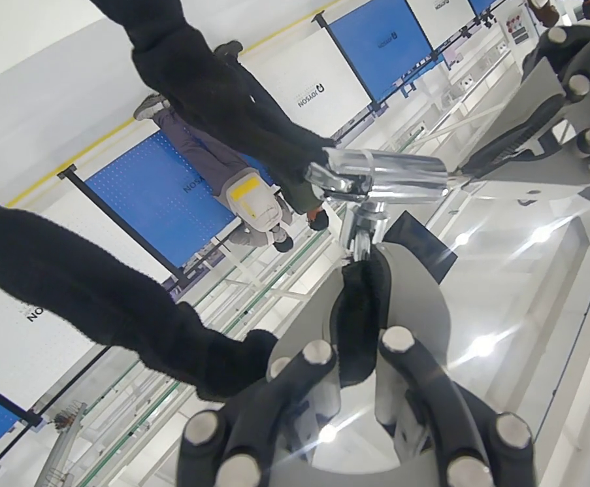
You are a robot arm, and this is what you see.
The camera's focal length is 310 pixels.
What's the front-to-back distance from the silver lock at (381, 169) to point (125, 134), relative to the camera, in metres? Just the number.
2.72
Depth-wise, how much farther is point (49, 358) than point (222, 431), in metres? Just the number.
2.53
Compared with point (487, 355), is point (92, 190) closer to the camera?
yes
Check whether the distance from the camera to point (159, 250) exceeds 1.2 metres.
yes
Tell me the distance from the camera to point (277, 421). Answer in metres. Just the number.
0.07
Distance, the silver lock at (381, 169) to point (159, 250), in metres? Just the number.
3.00
Distance from point (277, 421) to point (92, 190), in metres? Just the number.
3.14
